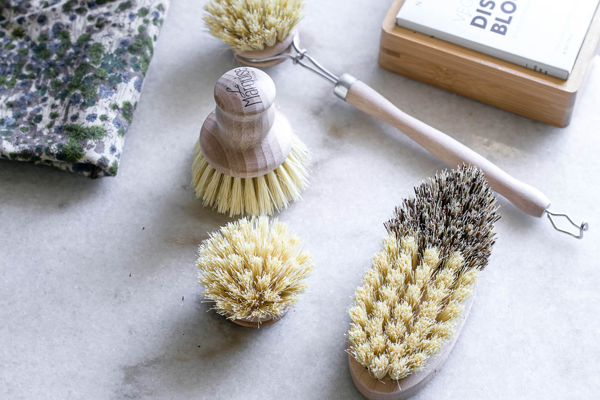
What distance separates the brush bristle cluster located at (423, 274) from the metal wire handle loop located at (571, 221)?
(A) 0.068 meters
(B) 0.103 meters
(C) 0.232 meters
(D) 0.154 meters
Answer: (B) 0.103 meters
What's the distance between the point at (337, 37) and the point at (406, 184)?
(A) 0.116 meters
(B) 0.064 meters
Answer: (A) 0.116 meters
Give me the depth of the point at (337, 37).
(A) 1.991 meters
(B) 0.549 meters
(C) 1.296 meters
(D) 0.844 meters
Answer: (B) 0.549 meters
delta depth the point at (406, 184) vs the brush bristle cluster located at (423, 274)?
(A) 0.100 meters
(B) 0.071 meters
Answer: (B) 0.071 meters
Please give distance of the point at (594, 20) from the point at (365, 214).
(A) 0.176 meters
(B) 0.085 meters
Answer: (A) 0.176 meters
